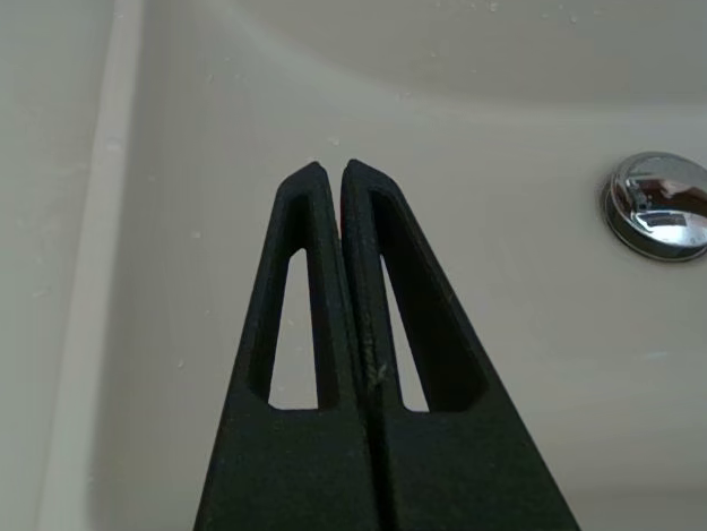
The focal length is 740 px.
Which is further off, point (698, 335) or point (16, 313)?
Point (698, 335)
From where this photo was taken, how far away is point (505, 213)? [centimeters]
About 44.5 centimeters
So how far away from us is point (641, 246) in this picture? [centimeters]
About 43.8 centimeters
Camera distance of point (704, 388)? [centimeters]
About 40.2 centimeters
